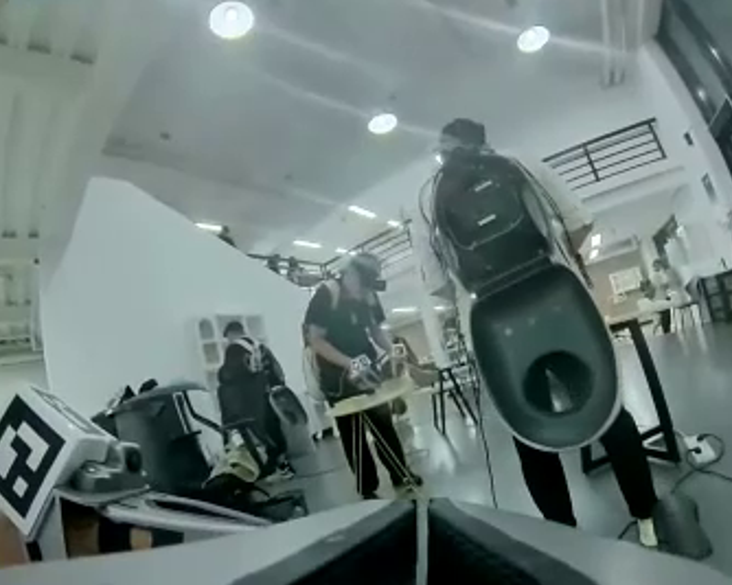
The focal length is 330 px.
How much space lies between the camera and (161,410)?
209.2 cm

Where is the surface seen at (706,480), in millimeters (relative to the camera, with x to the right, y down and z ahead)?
(1387, 753, 784)

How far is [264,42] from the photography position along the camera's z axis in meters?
3.743

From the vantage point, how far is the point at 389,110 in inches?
196.21

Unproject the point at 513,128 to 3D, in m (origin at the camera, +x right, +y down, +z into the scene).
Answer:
(2.501, -2.990, 5.255)

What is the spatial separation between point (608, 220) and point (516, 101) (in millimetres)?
2517

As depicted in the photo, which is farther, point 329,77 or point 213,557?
point 329,77

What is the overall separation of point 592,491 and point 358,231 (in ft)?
18.379

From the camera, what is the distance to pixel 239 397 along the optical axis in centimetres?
230.9

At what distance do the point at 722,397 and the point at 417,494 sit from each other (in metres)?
2.210

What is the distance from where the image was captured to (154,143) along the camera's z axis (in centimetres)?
460.1

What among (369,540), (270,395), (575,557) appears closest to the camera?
(575,557)

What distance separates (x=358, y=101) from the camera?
188.16 inches

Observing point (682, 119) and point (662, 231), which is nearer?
point (682, 119)

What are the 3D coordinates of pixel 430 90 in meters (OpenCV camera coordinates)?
(0.895, -3.133, 4.718)

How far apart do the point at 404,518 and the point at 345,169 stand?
608.3 cm

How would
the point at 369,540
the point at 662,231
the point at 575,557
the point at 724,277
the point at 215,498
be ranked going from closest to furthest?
the point at 575,557 < the point at 369,540 < the point at 215,498 < the point at 724,277 < the point at 662,231

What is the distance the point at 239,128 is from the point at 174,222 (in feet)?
5.829

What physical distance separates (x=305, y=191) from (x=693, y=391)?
5955 millimetres

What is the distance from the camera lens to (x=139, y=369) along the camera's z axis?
2964mm

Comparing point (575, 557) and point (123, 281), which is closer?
point (575, 557)

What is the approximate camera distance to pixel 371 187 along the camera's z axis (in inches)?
239.98

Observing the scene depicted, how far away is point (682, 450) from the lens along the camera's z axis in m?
1.016
